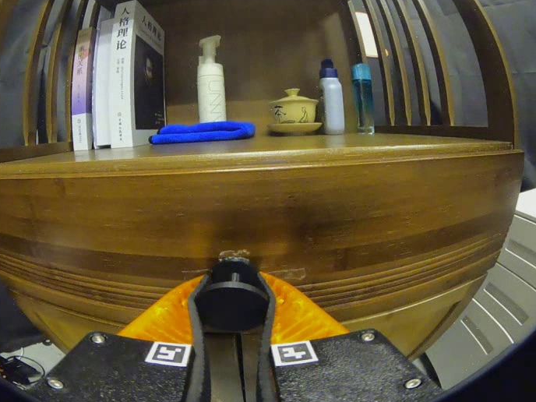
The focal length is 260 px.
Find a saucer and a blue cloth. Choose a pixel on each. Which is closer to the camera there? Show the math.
Saucer: at (282, 127), depth ≈ 37.3 cm
Blue cloth: at (209, 131), depth ≈ 33.9 cm
Compare the depths: 33.9 < 37.3
Closer: blue cloth
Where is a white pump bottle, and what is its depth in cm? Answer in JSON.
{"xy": [209, 70], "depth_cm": 36.5}
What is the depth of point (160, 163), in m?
0.151
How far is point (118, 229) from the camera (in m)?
0.153
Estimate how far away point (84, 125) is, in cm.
33.2
